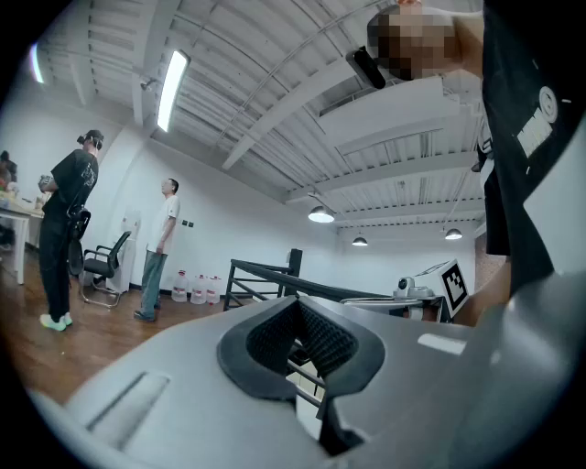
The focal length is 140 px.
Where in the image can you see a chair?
[100,267]

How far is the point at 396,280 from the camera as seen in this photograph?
3.796 metres

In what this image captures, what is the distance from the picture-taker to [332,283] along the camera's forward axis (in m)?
4.869
